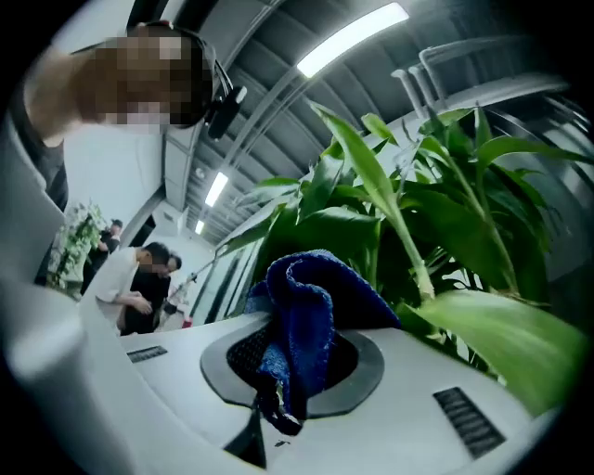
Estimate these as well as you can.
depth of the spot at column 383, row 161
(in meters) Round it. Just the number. 1.1
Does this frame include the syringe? no
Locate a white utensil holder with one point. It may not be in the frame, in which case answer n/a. n/a
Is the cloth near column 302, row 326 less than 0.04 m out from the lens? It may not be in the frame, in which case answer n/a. no
